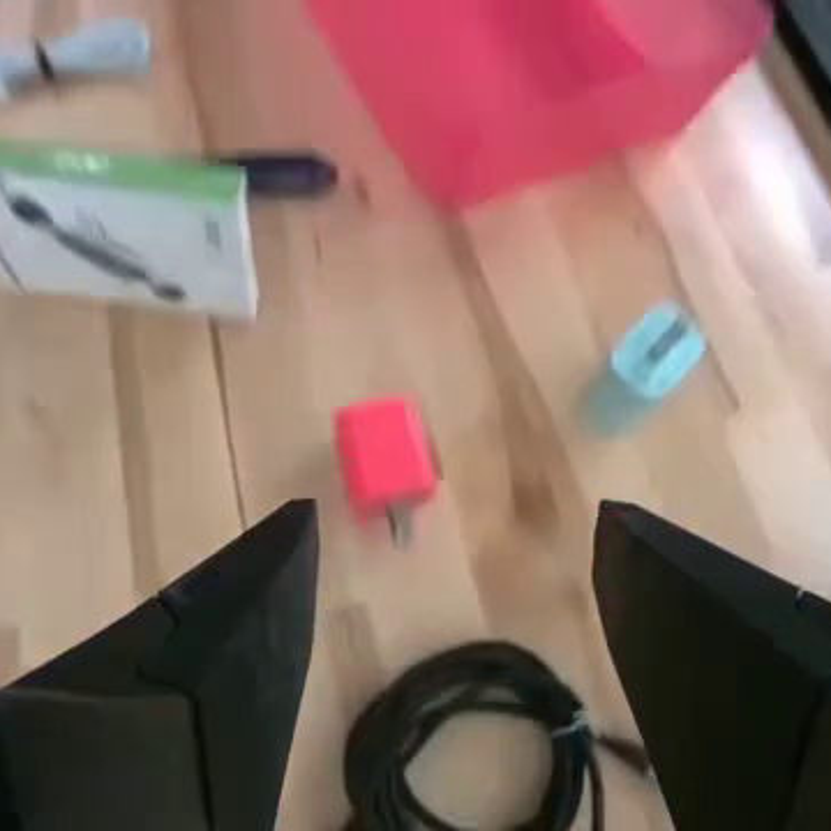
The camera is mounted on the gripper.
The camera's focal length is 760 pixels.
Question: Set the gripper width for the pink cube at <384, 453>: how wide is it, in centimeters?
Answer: 3.7cm.

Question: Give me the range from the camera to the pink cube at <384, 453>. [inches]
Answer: 11.3in.

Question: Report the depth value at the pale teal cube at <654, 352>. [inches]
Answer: 12.1in.

